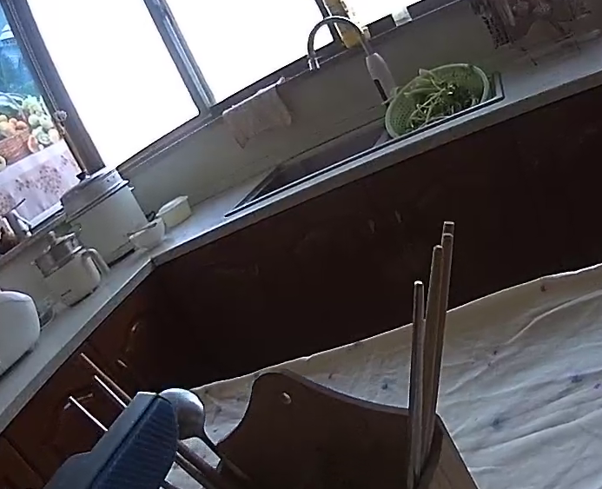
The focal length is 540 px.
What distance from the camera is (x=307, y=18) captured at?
73.15 inches

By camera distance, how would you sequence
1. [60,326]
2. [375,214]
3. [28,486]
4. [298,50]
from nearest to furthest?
1. [28,486]
2. [375,214]
3. [60,326]
4. [298,50]

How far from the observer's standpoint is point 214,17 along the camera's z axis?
6.478ft

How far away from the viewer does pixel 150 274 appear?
1.55 metres

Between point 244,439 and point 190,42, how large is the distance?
2.03 metres

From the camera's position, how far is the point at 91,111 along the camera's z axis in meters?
2.31

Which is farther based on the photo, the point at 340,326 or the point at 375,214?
the point at 340,326

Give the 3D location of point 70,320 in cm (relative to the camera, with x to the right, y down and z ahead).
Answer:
(-65.0, 20.6, 139.2)

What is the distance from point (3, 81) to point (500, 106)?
6.746 ft

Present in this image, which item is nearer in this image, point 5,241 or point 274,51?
point 5,241

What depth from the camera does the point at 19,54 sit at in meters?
2.15

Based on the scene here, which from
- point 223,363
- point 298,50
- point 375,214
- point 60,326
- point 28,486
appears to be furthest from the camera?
point 298,50

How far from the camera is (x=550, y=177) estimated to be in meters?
1.11

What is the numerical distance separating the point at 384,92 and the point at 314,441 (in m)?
1.42

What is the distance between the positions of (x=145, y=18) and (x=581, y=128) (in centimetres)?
176.6

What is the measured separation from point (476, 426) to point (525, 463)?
0.215 feet

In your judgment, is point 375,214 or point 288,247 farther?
point 288,247

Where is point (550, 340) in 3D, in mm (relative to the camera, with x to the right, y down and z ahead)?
(217, 86, 429)

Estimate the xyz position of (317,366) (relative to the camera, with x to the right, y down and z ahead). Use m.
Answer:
(0.016, 0.135, 0.582)

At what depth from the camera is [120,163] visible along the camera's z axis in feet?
7.41

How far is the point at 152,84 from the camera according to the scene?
216.1cm

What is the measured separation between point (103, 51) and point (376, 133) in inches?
53.94

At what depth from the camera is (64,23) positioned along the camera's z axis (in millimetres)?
2167
